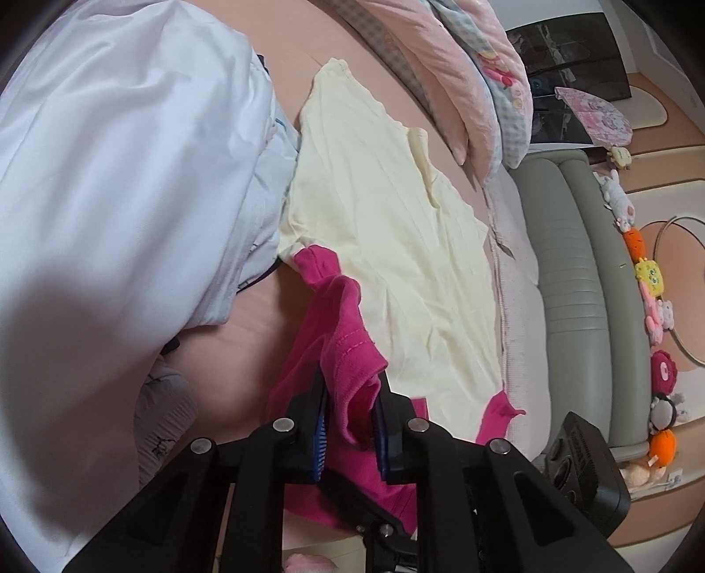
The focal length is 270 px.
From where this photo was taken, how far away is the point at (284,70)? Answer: 24.6 cm.
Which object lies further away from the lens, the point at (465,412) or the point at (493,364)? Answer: The point at (493,364).
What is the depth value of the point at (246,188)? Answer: 10.5 cm.
